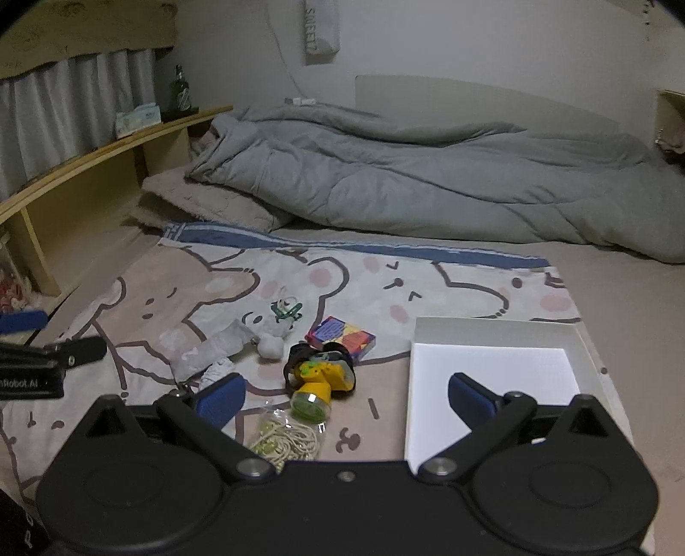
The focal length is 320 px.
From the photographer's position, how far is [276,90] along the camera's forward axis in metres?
1.117

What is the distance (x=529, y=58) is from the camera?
82.7cm

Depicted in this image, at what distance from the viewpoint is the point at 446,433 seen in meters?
0.355

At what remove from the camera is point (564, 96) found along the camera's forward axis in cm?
87.6

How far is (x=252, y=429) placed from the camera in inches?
14.29

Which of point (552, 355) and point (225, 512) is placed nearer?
point (225, 512)

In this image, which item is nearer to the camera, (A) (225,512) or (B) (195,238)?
(A) (225,512)

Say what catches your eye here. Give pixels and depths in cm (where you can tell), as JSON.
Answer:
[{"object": "white open box", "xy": [492, 377], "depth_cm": 41.7}, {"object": "colourful box", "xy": [342, 337]}, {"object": "beige pillow", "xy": [205, 205], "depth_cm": 74.5}, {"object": "bear-print blanket", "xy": [299, 273], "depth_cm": 63.1}, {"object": "tissue box", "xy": [137, 117], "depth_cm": 80.7}, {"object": "wooden shelf", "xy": [107, 149], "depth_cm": 62.1}]

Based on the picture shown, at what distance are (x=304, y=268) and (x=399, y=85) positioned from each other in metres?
0.896

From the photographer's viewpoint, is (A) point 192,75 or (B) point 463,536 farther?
(A) point 192,75

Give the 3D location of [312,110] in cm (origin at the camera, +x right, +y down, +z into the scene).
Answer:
(-12.0, -61.6, 92.1)

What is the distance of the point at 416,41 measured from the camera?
90.4 cm

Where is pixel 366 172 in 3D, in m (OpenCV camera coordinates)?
(0.048, -0.342, 0.826)

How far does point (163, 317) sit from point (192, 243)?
0.860 ft

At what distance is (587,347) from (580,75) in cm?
118.9

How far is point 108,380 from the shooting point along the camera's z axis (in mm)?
398

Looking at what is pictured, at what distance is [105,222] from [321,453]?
3.589ft

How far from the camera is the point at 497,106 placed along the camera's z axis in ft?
3.185
